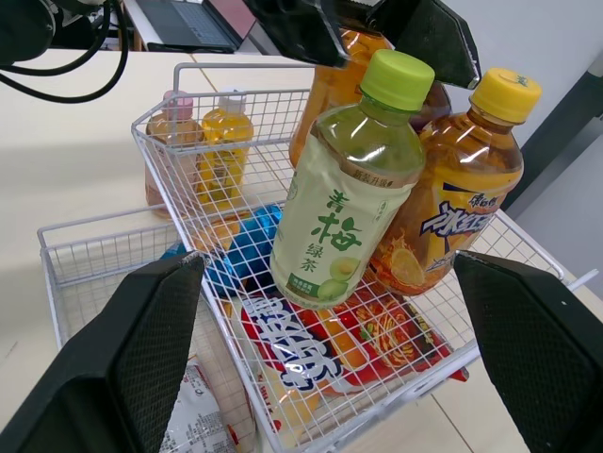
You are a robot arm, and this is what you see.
Question: how long is the green bottle at (x=345, y=202)
[mm] A rough figure will do.
Answer: 149 mm

Question: Planning a pinch grasp: is the green bottle at (x=345, y=202) narrower than the 23 mm finger gap? (Y/N)
Answer: N

Question: Looking at this photo, what's the depth of the yellow-capped orange bottle at (x=457, y=208) in mm? A rough figure will do.
Answer: 198 mm

Question: Say the depth of the green bottle at (x=345, y=202). [mm] A rough figure will do.
Answer: 176 mm

